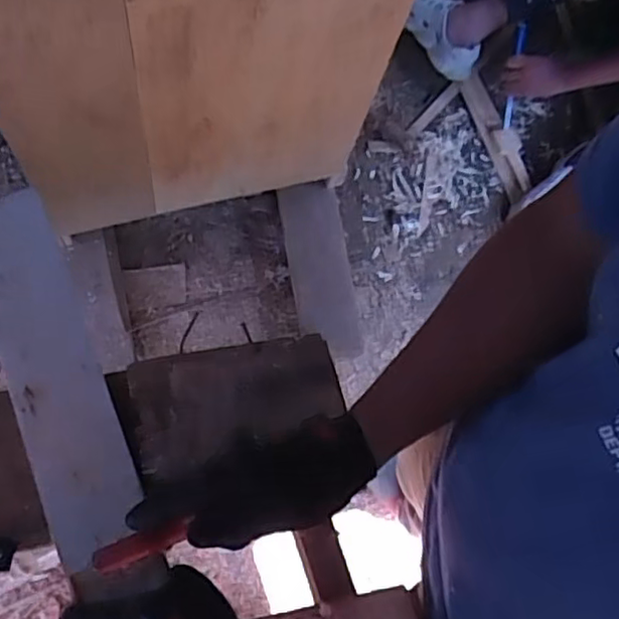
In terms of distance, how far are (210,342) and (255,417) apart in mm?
742

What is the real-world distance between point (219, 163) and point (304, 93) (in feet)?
0.684

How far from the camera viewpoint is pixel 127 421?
1.962ft

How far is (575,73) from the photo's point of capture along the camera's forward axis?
1422 mm

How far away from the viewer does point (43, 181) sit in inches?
39.49

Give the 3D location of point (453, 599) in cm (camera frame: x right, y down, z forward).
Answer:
(9.6, 20.2, 46.8)

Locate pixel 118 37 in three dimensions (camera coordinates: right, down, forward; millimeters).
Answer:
(-245, -344, 777)

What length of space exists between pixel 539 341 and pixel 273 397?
243 mm

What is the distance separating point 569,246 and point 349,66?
0.602 meters

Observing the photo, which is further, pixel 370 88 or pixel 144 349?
pixel 144 349

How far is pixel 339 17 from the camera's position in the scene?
863 millimetres

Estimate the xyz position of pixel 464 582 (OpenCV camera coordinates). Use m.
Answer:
(0.100, 0.183, 0.452)

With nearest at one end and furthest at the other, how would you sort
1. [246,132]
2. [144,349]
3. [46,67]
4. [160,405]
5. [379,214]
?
1. [160,405]
2. [46,67]
3. [246,132]
4. [144,349]
5. [379,214]

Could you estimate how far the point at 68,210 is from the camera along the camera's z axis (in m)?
1.094

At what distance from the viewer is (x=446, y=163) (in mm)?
1511

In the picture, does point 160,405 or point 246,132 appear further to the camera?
point 246,132

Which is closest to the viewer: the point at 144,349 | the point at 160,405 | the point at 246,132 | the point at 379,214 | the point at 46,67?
the point at 160,405

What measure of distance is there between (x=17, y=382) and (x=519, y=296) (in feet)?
1.488

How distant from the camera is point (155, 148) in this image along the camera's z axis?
1.030m

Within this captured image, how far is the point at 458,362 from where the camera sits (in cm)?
51.4

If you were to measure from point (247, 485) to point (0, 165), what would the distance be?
121.4cm

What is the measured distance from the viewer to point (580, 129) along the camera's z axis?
158.9 centimetres

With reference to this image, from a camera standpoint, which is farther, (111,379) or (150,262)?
(150,262)
